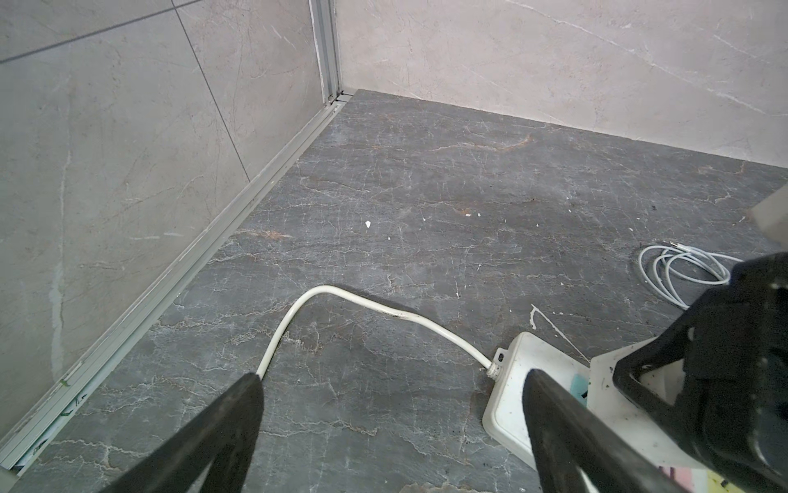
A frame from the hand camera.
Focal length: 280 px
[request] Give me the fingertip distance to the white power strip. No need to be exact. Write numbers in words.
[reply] one hundred seventy-five millimetres
